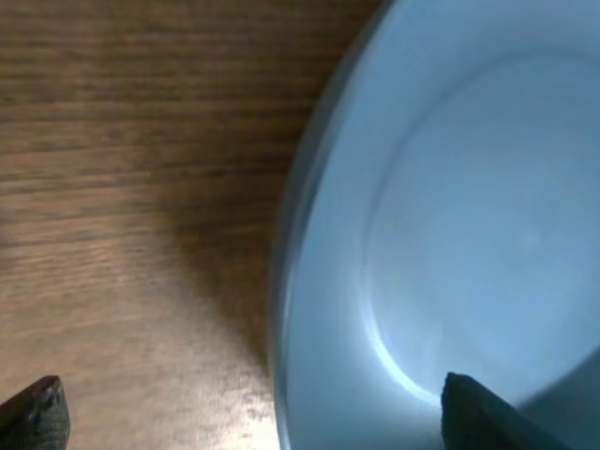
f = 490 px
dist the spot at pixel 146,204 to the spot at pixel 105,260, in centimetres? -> 1.7 cm
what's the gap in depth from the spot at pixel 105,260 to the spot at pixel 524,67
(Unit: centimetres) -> 2.9 cm
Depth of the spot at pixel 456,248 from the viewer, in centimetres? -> 15.4 cm
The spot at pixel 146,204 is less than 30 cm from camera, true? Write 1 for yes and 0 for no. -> 1
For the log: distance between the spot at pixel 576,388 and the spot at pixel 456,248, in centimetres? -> 7.6 cm
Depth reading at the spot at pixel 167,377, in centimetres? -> 13.2 cm
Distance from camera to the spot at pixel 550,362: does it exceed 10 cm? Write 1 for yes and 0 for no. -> 1
